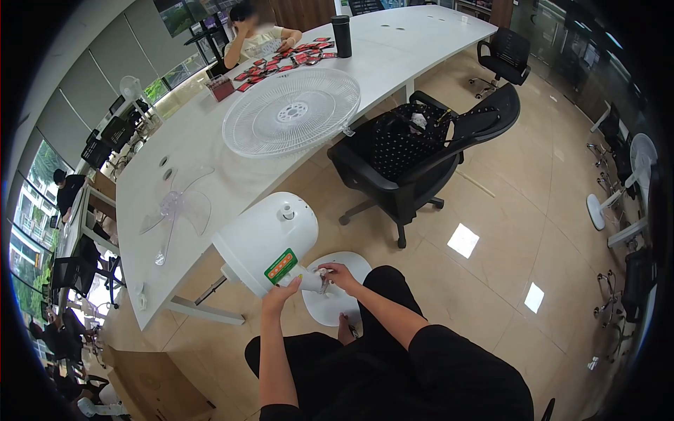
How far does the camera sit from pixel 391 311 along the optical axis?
0.456 m

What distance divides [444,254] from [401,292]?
0.647m

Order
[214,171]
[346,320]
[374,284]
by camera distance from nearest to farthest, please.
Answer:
[214,171], [374,284], [346,320]

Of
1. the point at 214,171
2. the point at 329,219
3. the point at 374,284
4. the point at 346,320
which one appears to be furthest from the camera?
the point at 329,219

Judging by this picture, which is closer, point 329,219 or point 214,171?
point 214,171

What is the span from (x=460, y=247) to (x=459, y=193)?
0.363m

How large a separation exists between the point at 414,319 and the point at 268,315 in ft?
1.001

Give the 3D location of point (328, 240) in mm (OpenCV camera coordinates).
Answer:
(-46, 149, 1246)

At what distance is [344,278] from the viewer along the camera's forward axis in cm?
60.9

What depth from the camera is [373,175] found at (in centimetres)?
71.0

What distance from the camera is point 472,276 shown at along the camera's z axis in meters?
1.073

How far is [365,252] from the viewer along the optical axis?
1.202 metres

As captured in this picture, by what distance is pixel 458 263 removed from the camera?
111.4cm

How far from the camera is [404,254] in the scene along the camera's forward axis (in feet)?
3.809

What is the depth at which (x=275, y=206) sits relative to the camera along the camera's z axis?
285 millimetres

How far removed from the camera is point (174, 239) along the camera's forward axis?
524 mm

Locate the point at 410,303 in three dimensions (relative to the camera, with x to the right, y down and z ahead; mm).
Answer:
(233, 277, 609)

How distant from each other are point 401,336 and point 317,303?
73.0 cm

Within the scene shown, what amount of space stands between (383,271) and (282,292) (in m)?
0.436

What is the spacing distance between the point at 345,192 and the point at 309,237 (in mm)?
1155

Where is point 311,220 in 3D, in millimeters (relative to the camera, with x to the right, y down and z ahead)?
(-37, 9, 309)

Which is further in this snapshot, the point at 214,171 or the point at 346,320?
the point at 346,320
